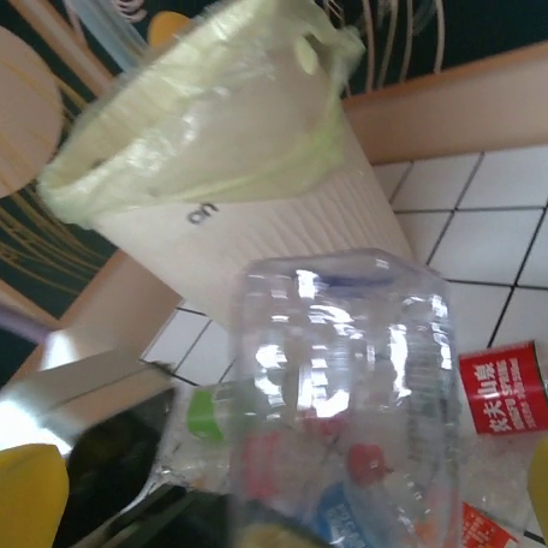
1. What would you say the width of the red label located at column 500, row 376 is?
48 millimeters
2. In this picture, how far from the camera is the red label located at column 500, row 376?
321 millimeters
